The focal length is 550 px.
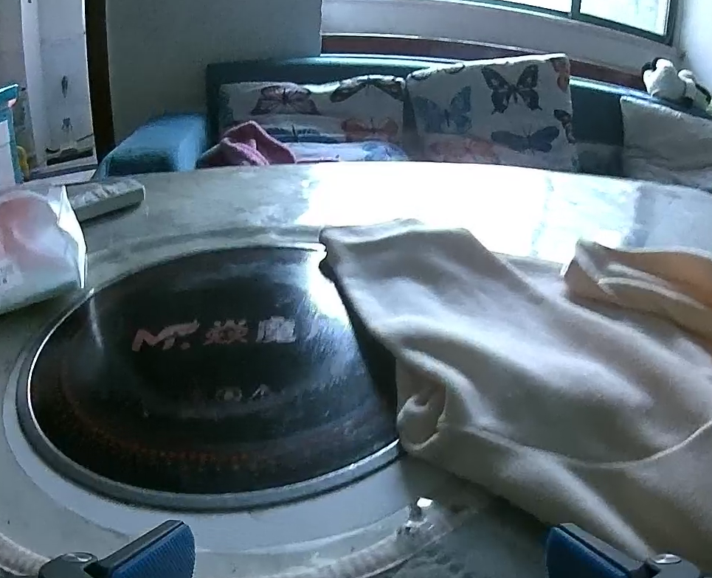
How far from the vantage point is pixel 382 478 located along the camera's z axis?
197 millimetres

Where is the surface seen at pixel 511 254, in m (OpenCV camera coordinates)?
(0.109, -0.026, 0.379)

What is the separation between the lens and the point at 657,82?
2.08 m

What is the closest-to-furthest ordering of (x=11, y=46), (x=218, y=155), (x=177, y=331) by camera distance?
1. (x=177, y=331)
2. (x=218, y=155)
3. (x=11, y=46)

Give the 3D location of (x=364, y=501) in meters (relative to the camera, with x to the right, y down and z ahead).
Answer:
(0.003, 0.076, 0.187)

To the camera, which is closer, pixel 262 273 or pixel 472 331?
pixel 472 331

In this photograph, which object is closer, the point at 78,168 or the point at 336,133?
the point at 336,133

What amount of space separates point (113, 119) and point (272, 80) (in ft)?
2.03

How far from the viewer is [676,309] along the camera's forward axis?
0.29m

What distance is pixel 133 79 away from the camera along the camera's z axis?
182.9 centimetres

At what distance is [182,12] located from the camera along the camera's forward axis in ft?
5.76

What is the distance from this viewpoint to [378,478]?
0.647 feet

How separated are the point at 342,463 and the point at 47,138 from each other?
4.57m

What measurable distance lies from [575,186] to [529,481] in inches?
19.02

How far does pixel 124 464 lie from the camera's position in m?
0.20

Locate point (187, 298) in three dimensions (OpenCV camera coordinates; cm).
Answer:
(-10.2, 0.4, 32.4)

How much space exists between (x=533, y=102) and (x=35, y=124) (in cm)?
360.6

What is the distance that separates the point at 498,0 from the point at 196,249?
2785mm

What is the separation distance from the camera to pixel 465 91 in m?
1.82

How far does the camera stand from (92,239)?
0.41 m

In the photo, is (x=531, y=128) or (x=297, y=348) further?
(x=531, y=128)

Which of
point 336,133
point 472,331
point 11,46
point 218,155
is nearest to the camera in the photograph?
point 472,331
